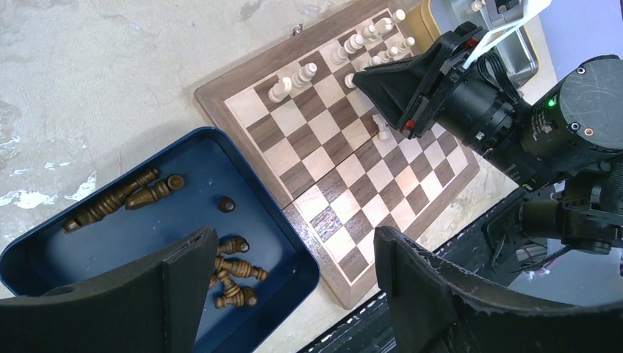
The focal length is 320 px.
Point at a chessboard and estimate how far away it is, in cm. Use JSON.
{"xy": [351, 182], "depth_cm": 36.5}
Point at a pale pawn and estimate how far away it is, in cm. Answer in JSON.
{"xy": [280, 91], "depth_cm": 30.3}
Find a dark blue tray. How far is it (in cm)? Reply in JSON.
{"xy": [51, 259], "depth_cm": 26.0}
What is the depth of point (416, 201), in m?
0.408
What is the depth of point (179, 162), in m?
0.306
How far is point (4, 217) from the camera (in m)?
0.251
